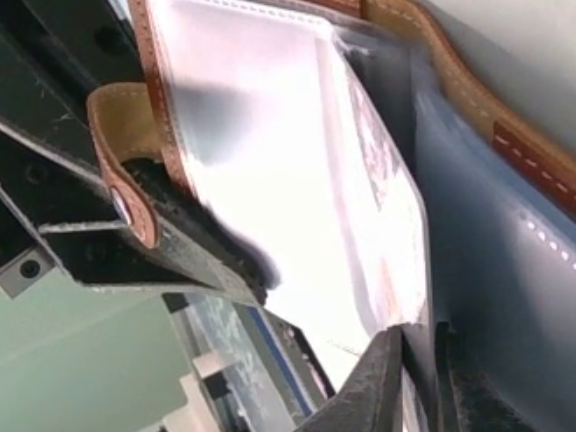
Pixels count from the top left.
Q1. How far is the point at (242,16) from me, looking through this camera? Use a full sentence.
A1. Relative to the camera, the point at (242,16) sits at a depth of 151 millimeters.

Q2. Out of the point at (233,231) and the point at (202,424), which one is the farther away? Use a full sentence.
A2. Between the point at (233,231) and the point at (202,424), the more distant from the lens is the point at (202,424).

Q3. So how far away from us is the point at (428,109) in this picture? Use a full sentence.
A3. The camera is separated from the point at (428,109) by 117 millimeters.

